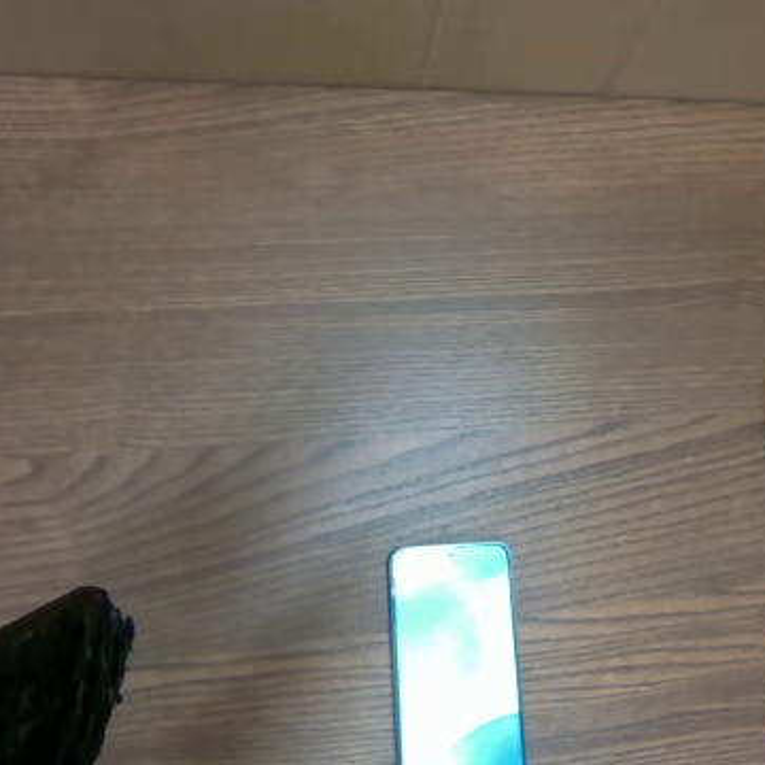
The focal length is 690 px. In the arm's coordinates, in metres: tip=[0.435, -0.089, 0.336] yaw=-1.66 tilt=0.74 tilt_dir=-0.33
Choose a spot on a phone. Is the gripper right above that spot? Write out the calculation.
Phone: pixel (453, 634)
Going straight down, the gripper lands at: (333, 579)
Error right in the picture ≈ 0.074 m
Error up in the picture ≈ -0.032 m
Picture right, in the arm's axes = (cos(yaw), sin(yaw)) = (cos(-1.66), sin(-1.66)) = (-0.089, -0.996)
Picture up, in the arm's axes = (-sin(yaw), cos(yaw)) = (0.996, -0.089)
Move = error right × picture right + error up × picture up = 0.074 × (-0.089, -0.996) + (-0.032) × (0.996, -0.089) = (-0.038, -0.071) m
Goal = tip + move = (0.435, -0.089) + (-0.038, -0.071) = (0.397, -0.160) m
Distance to move = √((-0.038)² + (-0.071)²) = 0.081 m
Lined up (within 0.02 m)? 0.081 ≥ 0.02, so no
